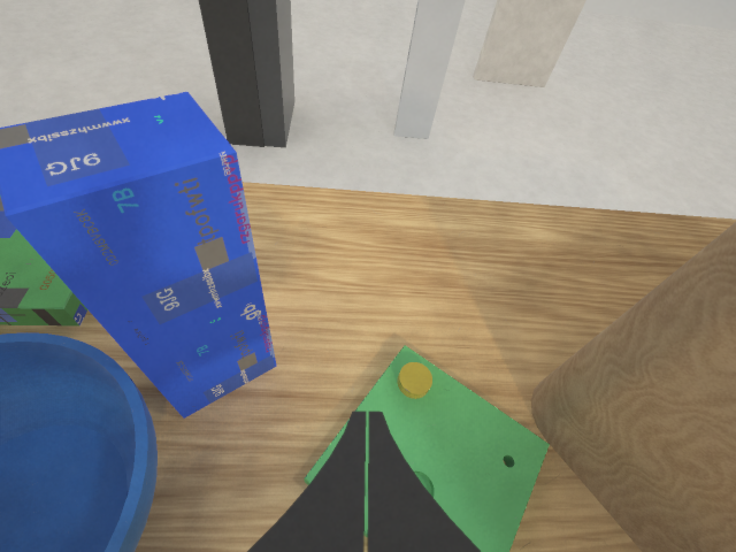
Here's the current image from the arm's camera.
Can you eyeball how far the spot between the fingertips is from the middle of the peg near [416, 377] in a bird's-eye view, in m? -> 0.065
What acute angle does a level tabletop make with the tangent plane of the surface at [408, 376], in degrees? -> 0
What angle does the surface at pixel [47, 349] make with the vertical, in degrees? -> 5
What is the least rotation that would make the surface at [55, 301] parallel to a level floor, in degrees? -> 2
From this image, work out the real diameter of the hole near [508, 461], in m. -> 0.006
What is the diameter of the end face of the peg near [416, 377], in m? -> 0.020
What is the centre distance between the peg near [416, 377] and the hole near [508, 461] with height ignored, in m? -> 0.067
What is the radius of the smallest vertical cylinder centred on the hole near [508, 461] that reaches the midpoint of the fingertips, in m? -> 0.090
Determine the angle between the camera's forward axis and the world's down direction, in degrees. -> 38
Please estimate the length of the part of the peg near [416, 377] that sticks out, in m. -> 0.007
